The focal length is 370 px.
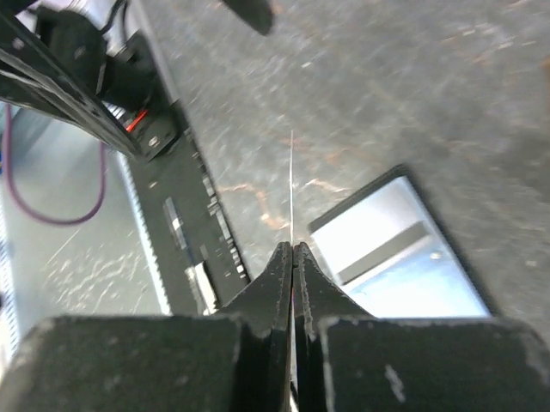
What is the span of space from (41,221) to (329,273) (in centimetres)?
53.8

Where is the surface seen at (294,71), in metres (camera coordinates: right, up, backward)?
(0.021, 0.140, -0.387)

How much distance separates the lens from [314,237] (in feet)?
1.103

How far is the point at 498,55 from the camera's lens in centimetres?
27.7

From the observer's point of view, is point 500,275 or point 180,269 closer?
point 500,275

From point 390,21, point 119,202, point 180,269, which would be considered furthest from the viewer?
point 119,202

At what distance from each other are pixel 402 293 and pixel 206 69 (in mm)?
349

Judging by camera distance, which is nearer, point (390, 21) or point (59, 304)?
point (390, 21)

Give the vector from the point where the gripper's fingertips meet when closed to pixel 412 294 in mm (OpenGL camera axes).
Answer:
(100, -52, -135)

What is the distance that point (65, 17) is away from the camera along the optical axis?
0.393 metres

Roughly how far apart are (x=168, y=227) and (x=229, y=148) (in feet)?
0.415

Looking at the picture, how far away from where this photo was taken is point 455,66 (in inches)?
11.56

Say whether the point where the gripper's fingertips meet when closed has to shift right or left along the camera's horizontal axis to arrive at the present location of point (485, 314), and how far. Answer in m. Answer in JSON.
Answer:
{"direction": "right", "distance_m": 0.144}

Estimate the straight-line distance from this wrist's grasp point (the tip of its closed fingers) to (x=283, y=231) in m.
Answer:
0.220

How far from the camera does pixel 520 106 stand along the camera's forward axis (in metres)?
0.264

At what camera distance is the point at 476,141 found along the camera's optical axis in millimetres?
278

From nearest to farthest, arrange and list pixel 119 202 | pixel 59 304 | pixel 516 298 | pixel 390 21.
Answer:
pixel 516 298, pixel 390 21, pixel 119 202, pixel 59 304

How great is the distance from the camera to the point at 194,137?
46.1 centimetres

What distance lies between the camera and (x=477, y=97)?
0.924 feet

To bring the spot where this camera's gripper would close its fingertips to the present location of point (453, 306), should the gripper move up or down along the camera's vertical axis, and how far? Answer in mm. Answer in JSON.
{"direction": "down", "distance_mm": 57}

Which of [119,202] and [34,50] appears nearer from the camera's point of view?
[34,50]

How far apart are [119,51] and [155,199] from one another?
0.805ft

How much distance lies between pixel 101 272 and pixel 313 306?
513mm

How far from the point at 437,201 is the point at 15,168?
29.85 inches

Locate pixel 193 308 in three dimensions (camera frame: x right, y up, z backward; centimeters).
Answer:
(-9.1, -11.7, -42.8)

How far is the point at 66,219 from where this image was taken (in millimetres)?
598

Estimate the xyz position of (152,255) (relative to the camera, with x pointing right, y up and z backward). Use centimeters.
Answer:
(-15.1, -6.2, -47.1)
